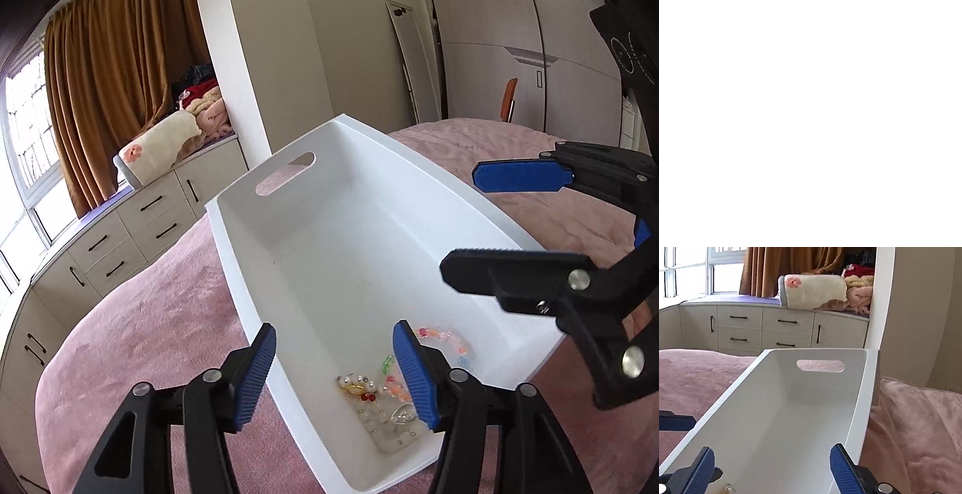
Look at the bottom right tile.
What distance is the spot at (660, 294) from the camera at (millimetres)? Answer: It's roughly 1664 mm from the lens.
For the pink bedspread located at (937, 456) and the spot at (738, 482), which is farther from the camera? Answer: The pink bedspread located at (937, 456) is the farther one.
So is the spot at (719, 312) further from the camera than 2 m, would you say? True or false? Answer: false
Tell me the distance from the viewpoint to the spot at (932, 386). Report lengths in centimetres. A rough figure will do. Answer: The camera is 121 cm from the spot at (932, 386).
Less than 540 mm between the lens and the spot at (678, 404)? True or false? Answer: true
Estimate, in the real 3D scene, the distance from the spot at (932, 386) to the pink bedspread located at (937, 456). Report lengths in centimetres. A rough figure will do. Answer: Close to 110 cm.
